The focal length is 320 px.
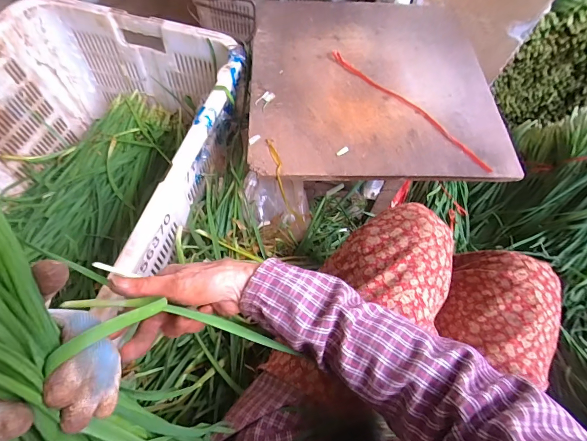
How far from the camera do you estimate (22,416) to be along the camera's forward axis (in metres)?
0.16

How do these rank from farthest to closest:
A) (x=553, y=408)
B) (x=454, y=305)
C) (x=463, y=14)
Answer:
(x=463, y=14) → (x=454, y=305) → (x=553, y=408)

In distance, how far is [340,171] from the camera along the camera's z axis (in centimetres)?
47.3

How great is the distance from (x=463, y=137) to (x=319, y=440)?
0.48 meters

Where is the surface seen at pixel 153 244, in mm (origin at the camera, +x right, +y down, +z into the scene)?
(-218, 37, 491)

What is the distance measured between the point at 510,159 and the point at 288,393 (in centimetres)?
47.4

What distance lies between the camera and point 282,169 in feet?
1.55

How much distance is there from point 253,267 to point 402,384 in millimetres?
160

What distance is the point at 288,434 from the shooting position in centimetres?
32.9

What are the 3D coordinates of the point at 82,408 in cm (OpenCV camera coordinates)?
(-12.4, 11.1, 18.7)

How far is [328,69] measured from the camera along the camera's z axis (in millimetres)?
571

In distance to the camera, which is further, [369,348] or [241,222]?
[241,222]

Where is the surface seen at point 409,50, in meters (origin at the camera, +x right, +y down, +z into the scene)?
(0.216, -0.316, 0.589)

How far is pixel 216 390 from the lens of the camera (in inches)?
18.26

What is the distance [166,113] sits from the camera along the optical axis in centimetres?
78.9

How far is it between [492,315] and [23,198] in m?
0.93

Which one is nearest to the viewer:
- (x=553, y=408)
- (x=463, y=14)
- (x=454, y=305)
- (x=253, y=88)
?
(x=553, y=408)

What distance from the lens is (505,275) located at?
0.47 metres

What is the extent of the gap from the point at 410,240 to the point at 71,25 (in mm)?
807

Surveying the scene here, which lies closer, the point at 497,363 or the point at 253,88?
the point at 497,363

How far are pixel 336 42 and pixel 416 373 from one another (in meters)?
0.57

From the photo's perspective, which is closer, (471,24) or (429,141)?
(429,141)

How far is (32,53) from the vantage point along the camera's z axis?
65.1cm
